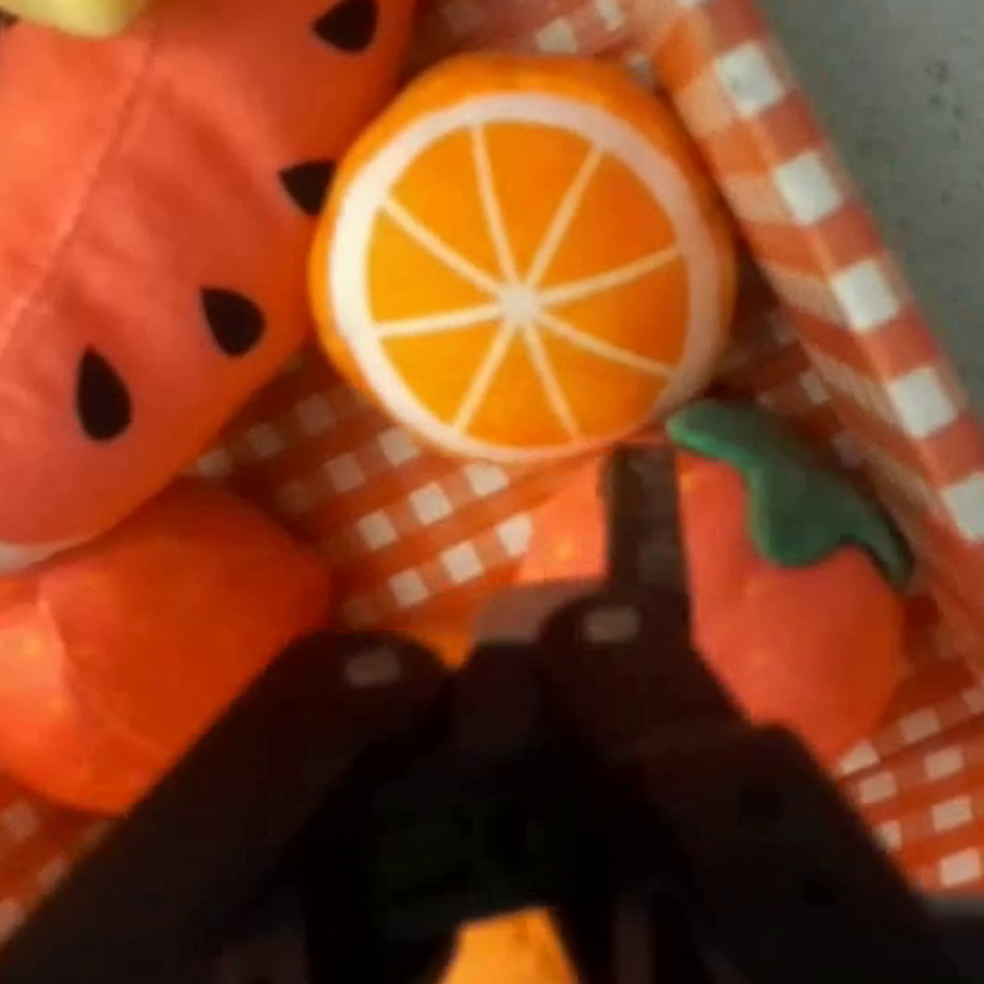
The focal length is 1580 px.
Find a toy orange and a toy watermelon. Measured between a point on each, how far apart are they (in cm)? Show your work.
Toy orange: at (525, 260), depth ~ 19.6 cm
Toy watermelon: at (180, 134), depth ~ 20.0 cm
Difference across the image ~ 4.7 cm
Depth difference = 20.0 - 19.6 = 0.4 cm
Total distance = sqrt(difference across the image**2 + depth difference**2) = sqrt(4.7**2 + 0.4**2) = 4.7 cm
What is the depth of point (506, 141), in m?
0.195
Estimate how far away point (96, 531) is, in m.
0.222
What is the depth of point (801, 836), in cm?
9.3
